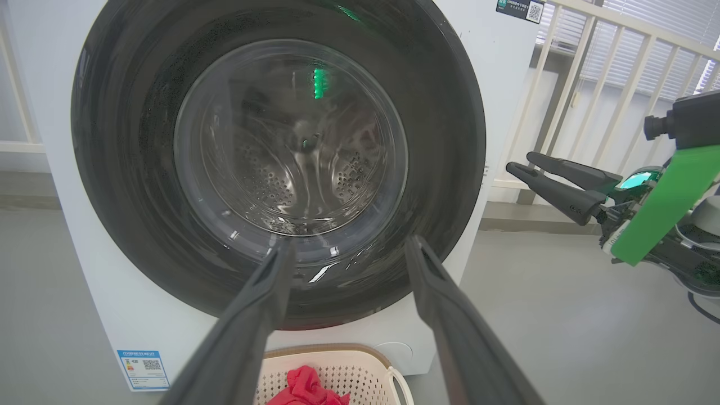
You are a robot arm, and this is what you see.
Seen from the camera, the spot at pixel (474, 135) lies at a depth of 329 millimetres.
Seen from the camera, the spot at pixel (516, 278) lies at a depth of 1057 millimetres.
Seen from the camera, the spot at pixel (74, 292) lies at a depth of 712 millimetres.
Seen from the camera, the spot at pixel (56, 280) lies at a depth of 741 millimetres.
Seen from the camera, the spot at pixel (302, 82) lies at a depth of 336 millimetres.
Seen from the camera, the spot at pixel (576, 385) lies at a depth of 650 millimetres.
